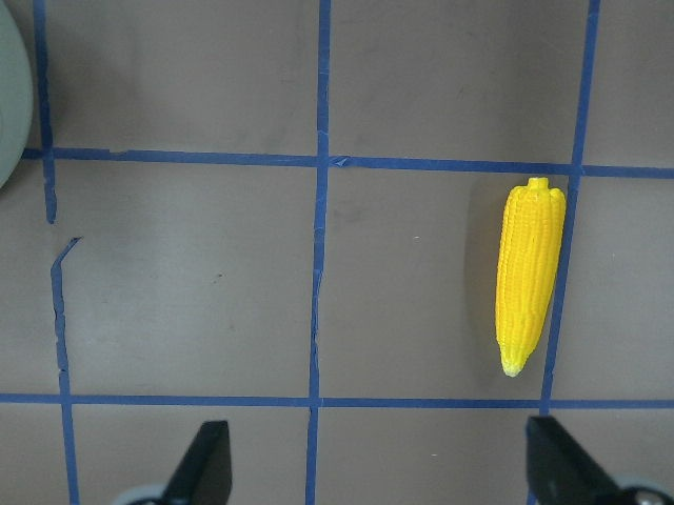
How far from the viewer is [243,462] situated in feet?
1.660

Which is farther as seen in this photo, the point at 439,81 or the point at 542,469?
the point at 439,81

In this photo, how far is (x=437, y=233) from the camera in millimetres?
464

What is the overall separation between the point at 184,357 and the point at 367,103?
29.7 centimetres

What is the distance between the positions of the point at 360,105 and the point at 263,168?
104mm

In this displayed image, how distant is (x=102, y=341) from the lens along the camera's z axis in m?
0.472

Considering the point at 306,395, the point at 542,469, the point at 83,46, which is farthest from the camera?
the point at 306,395

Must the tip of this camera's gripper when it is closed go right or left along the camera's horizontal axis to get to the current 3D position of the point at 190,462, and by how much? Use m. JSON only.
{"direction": "left", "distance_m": 0.049}

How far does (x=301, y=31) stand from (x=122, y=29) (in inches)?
6.00

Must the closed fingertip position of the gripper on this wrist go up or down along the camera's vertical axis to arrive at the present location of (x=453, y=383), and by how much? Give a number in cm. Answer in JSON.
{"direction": "down", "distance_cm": 7.4}

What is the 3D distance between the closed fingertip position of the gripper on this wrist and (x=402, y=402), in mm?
356

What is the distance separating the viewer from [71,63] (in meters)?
0.419

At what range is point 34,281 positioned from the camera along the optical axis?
17.96 inches

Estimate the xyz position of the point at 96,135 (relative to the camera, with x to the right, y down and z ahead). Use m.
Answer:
(-0.214, -0.106, 0.432)

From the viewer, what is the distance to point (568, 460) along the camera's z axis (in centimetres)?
11.9

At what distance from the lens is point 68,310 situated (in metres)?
0.464

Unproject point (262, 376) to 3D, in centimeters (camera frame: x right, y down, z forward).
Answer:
(-7.5, 12.1, 48.6)

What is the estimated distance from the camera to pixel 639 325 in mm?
494

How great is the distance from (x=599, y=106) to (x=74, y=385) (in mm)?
566

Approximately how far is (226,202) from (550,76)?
1.030 ft

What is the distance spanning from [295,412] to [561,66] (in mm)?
415

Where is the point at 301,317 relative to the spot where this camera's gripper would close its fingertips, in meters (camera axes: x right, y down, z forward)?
(-0.048, 0.004, 0.315)

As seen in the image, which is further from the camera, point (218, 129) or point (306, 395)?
point (306, 395)

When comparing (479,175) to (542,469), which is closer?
(542,469)

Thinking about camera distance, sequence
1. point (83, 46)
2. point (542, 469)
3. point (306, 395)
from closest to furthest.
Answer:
point (542, 469) → point (83, 46) → point (306, 395)

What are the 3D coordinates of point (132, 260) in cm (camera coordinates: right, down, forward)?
(-19.3, 0.6, 45.7)

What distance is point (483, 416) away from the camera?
507mm
